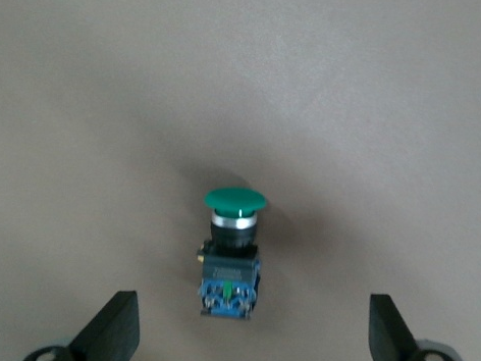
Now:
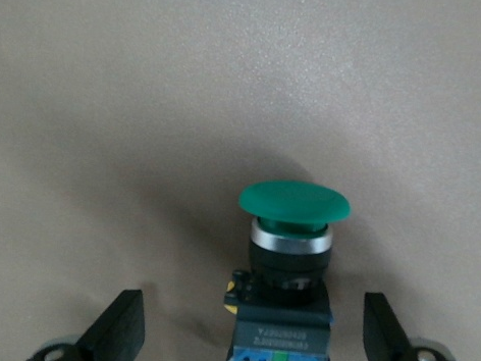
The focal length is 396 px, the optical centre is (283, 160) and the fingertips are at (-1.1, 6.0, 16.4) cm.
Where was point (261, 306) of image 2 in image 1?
[217, 256]
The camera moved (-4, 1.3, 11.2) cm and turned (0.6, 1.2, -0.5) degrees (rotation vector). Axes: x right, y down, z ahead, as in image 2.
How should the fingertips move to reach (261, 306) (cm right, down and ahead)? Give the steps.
In image 1: (217, 256)
Lens distortion: small
Without the rotation = (217, 256) rotated by (-0.6, -1.2, 0.5) degrees = (207, 260)
Parallax in x = 207 - 261 = -54 px
Pixels from centre = 207 - 283 = -76 px
Depth = (focal length * move right - pixels from centre * move ahead) / parallax = (396 * (-4) - (-76) * 11.2) / (-54) = (-1584 - (-851.2)) / (-54) = -732.8 / (-54) = 13.6 cm
Right of the camera = (x - centre x) * depth / focal length = (261 - 283) * 13.6 / 396 = -0.8 cm
Down from the camera = (y - centre y) * depth / focal length = (306 - 160) * 13.6 / 396 = 5.0 cm
Offset = (right, down, depth) - fingertips = (-0.8, 5.0, 13.6) - (-1.1, 6.0, 16.4) = (0.3, -1.0, -2.8) cm
Between the fingers? maybe
